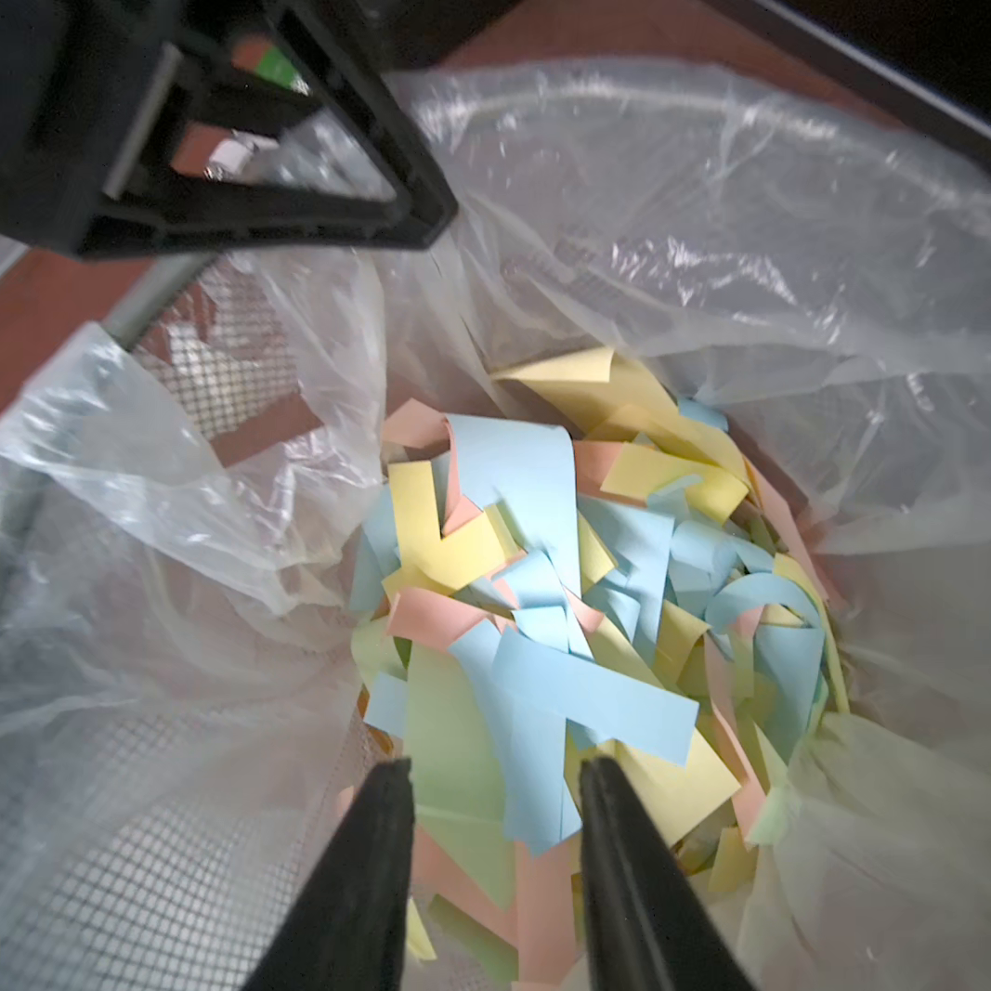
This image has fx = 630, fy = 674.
How far across, left or right, is the pastel scraps located at (554, 670) from the jaws? No need to be exact. Reply in plain English.
The lateral offset of the pastel scraps located at (554, 670) from the gripper fingertips is 2 cm right.
How far away along the pointing direction is the pastel scraps located at (554, 670) from the gripper fingertips? No need to be exact. Reply in plain English.
The approach depth from the fingertips to the pastel scraps located at (554, 670) is about 10 cm.
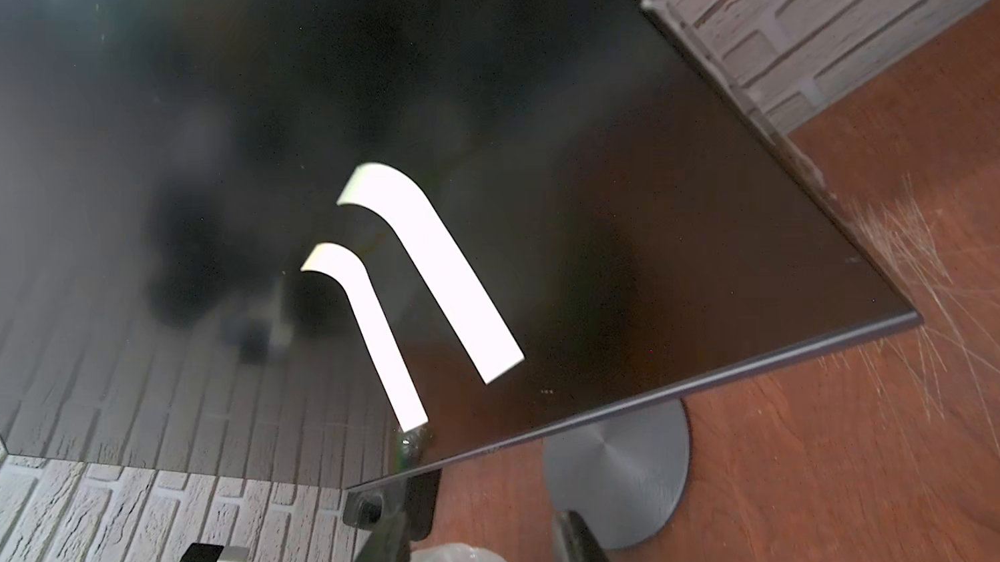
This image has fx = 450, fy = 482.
How far across, left or right, is the yellow sticky note located at (372, 332) from the jaws? No need to be exact. Reply in plain English.
The lateral offset of the yellow sticky note located at (372, 332) from the gripper fingertips is 4 cm left.
How far away along the pointing direction is the yellow sticky note located at (372, 332) from the gripper fingertips? No need to be exact. Reply in plain English.
The approach depth from the fingertips to the yellow sticky note located at (372, 332) is about 8 cm.
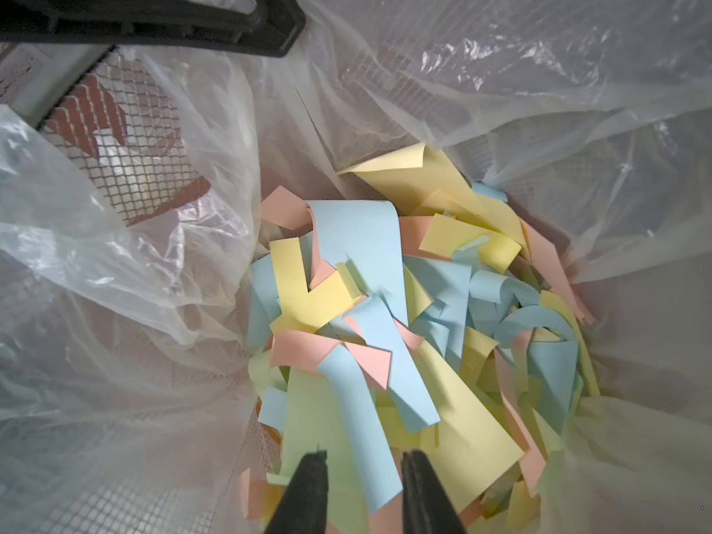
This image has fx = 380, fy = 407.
How far away along the pointing direction is the blue note strip located at (361, 425) from the gripper fingertips? No need to be exact. Reply in plain English.
The approach depth from the fingertips to the blue note strip located at (361, 425) is about 6 cm.
